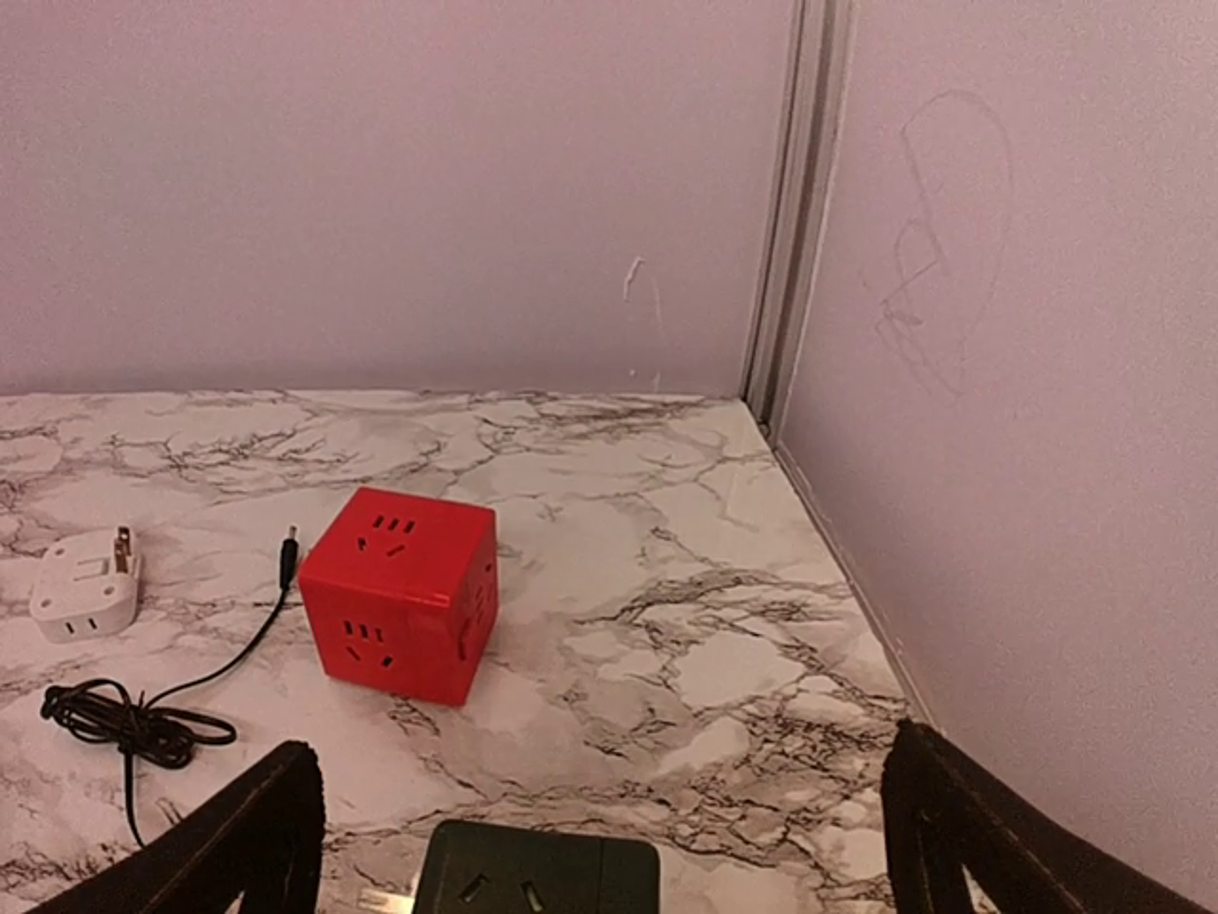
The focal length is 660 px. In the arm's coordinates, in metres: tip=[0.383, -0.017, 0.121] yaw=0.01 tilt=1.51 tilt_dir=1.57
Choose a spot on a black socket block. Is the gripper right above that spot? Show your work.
Black socket block: pixel (537, 873)
Spot straight below the gripper: below the picture
Gap right in the picture ≈ -0.010 m
Gap up in the picture ≈ 0.011 m
Picture right, in the arm's axes = (cos(yaw), sin(yaw)) = (cos(0.01), sin(0.01)) = (1.000, 0.010)
Picture up, in the arm's axes = (-sin(yaw), cos(yaw)) = (-0.010, 1.000)
Move = gap right · picture right + gap up · picture up = -0.010 · (1.000, 0.010) + 0.011 · (-0.010, 1.000) = (-0.010, 0.011) m
Target = tip + move = (0.383, -0.017) + (-0.010, 0.011) = (0.373, -0.006) m
Length of the move = √((-0.010)² + 0.011²) = 0.015 m
Lined up (within 0.02 m)? 0.015 < 0.02, so yes
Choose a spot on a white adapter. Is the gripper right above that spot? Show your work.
White adapter: pixel (86, 581)
Spot straight below the gripper: below the picture
Gap right in the picture ≈ -0.235 m
Gap up in the picture ≈ 0.128 m
Picture right, in the arm's axes = (cos(yaw), sin(yaw)) = (cos(0.01), sin(0.01)) = (1.000, 0.010)
Picture up, in the arm's axes = (-sin(yaw), cos(yaw)) = (-0.010, 1.000)
Move = gap right · picture right + gap up · picture up = -0.235 · (1.000, 0.010) + 0.128 · (-0.010, 1.000) = (-0.236, 0.126) m
Target = tip + move = (0.383, -0.017) + (-0.236, 0.126) = (0.147, 0.109) m
Length of the move = √((-0.236)² + 0.126²) = 0.268 m
Lined up (within 0.02 m)? 0.268 ≥ 0.02, so no
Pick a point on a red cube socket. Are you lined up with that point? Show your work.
Red cube socket: pixel (404, 595)
Spot straight below the gripper: below the picture
Gap right in the picture ≈ -0.059 m
Gap up in the picture ≈ 0.104 m
Picture right, in the arm's axes = (cos(yaw), sin(yaw)) = (cos(0.01), sin(0.01)) = (1.000, 0.010)
Picture up, in the arm's axes = (-sin(yaw), cos(yaw)) = (-0.010, 1.000)
Move = gap right · picture right + gap up · picture up = -0.059 · (1.000, 0.010) + 0.104 · (-0.010, 1.000) = (-0.060, 0.103) m
Target = tip + move = (0.383, -0.017) + (-0.060, 0.103) = (0.323, 0.086) m
Length of the move = √((-0.060)² + 0.103²) = 0.119 m
Lined up (within 0.02 m)? 0.119 ≥ 0.02, so no
